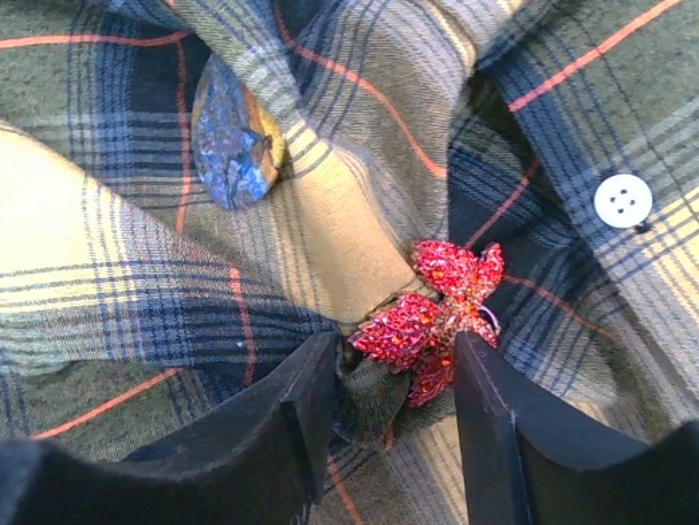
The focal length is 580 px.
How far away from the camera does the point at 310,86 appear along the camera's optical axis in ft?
0.463

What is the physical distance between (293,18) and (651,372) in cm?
12.4

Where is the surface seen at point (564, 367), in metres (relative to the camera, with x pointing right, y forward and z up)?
(0.057, 0.148, -0.028)

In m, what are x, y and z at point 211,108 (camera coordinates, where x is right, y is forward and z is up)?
(-0.036, 0.157, 0.040)

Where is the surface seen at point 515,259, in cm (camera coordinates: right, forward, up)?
(4.3, 14.7, 0.1)

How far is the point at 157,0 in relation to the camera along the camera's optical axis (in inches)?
5.72

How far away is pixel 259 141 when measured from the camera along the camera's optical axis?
0.146 metres

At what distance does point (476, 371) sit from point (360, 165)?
0.056 metres

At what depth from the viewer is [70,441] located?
0.147 metres

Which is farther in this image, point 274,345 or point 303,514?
point 274,345

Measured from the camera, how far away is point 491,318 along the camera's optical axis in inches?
5.86

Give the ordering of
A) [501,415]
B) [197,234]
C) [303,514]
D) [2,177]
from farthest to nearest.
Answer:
1. [197,234]
2. [2,177]
3. [303,514]
4. [501,415]

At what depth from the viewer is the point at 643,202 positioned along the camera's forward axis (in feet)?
0.421

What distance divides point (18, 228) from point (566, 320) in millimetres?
133

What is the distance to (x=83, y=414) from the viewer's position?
0.146 meters

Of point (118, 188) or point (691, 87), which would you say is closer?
point (691, 87)

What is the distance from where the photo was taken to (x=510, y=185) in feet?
0.471

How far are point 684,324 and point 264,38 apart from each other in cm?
11.3

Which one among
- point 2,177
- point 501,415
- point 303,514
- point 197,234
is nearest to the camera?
point 501,415

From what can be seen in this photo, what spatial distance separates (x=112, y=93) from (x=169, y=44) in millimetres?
20

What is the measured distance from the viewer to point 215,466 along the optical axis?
0.215 ft

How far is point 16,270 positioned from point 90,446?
0.151ft

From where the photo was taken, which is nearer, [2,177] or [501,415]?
[501,415]
